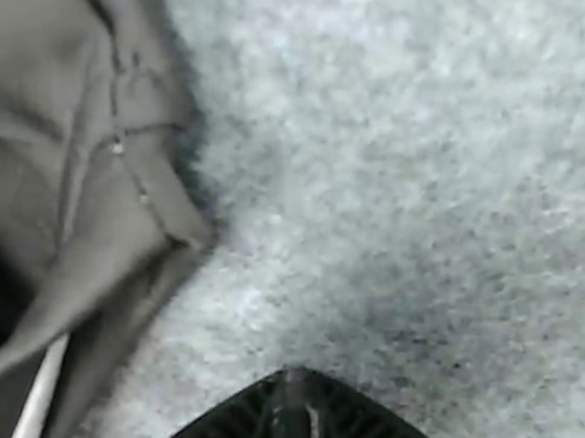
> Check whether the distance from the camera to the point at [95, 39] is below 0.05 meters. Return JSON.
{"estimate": false}
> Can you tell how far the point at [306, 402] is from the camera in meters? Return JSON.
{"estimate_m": 0.108}
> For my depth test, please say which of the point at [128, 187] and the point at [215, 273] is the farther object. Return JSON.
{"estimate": "point at [215, 273]"}
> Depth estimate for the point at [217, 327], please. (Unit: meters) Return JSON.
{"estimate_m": 0.115}
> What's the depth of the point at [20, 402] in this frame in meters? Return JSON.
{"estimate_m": 0.102}
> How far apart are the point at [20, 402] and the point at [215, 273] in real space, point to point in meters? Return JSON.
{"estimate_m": 0.034}
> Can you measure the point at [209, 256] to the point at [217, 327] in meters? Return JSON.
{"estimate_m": 0.014}
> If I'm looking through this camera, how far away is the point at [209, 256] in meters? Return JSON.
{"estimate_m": 0.109}
